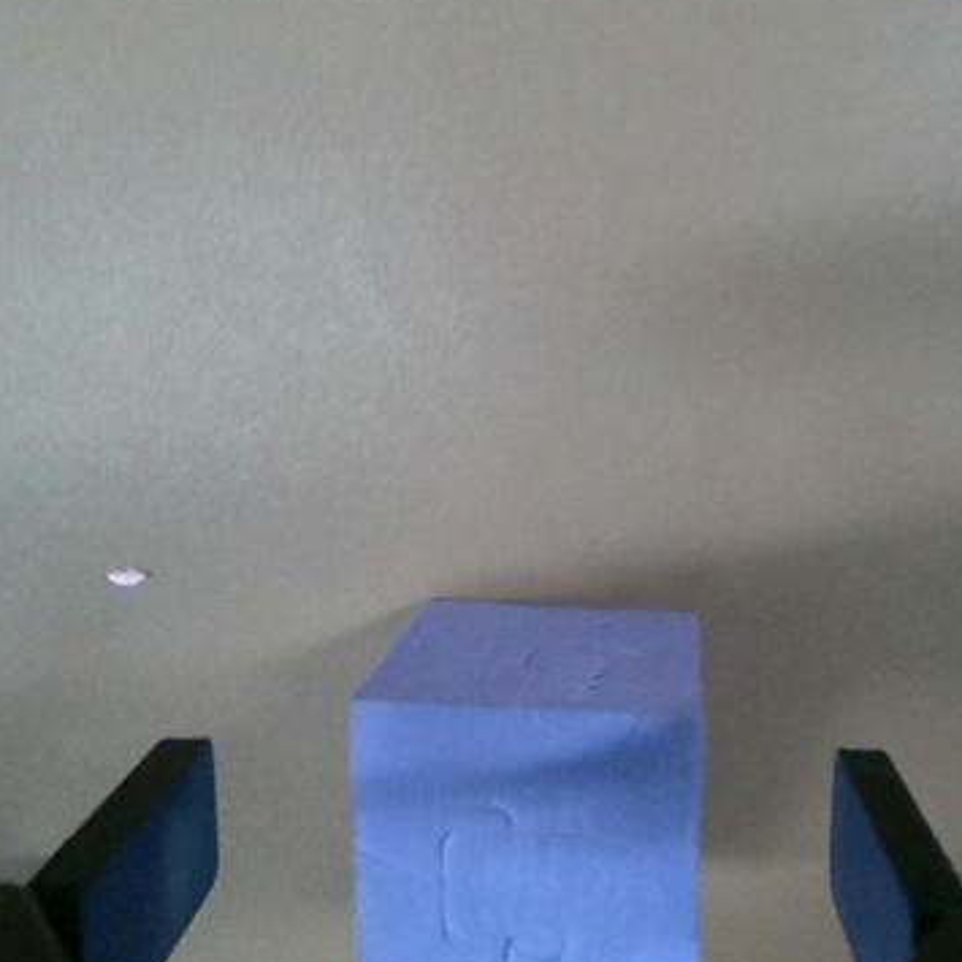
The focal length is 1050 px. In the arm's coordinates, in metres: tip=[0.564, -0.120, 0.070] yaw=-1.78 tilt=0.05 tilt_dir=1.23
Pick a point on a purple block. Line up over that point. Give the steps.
Purple block: at (532, 814)
Where the gripper would land: (529, 784)
Error right in the picture: about 0.001 m
Error up in the picture: about -0.005 m
Picture right, in the arm's axes = (cos(yaw), sin(yaw)) = (cos(-1.78), sin(-1.78)) = (-0.208, -0.978)
Picture up, in the arm's axes = (-sin(yaw), cos(yaw)) = (0.978, -0.208)
Move = error right * picture right + error up * picture up = 0.001 * (-0.208, -0.978) + (-0.005) * (0.978, -0.208) = (-0.005, 0.000) m
Goal = tip + move = (0.564, -0.120) + (-0.005, 0.000) = (0.559, -0.120) m
Distance to move = sqrt((-0.005)^2 + 0.000^2) = 0.005 m
Lined up to begin with (within 0.02 m)? 0.005 < 0.02, so yes
